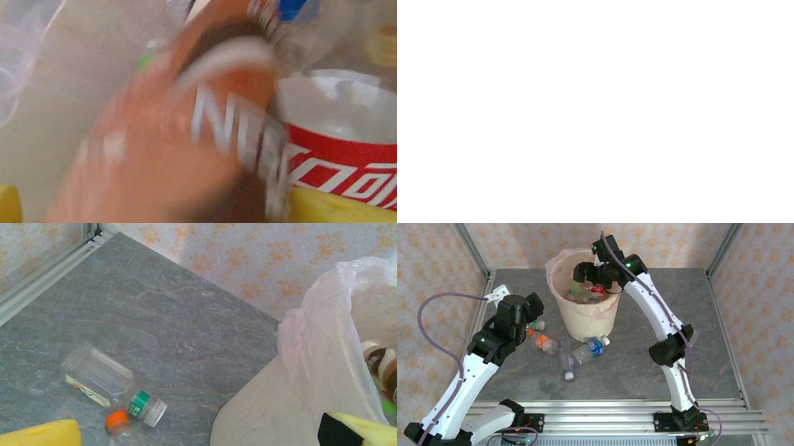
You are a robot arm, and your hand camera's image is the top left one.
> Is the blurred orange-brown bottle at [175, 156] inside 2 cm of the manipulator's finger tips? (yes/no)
No.
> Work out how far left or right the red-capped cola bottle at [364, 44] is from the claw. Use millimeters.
For the red-capped cola bottle at [364, 44]: 70 mm to the right.
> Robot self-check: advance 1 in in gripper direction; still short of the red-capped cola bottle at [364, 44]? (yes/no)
Yes.
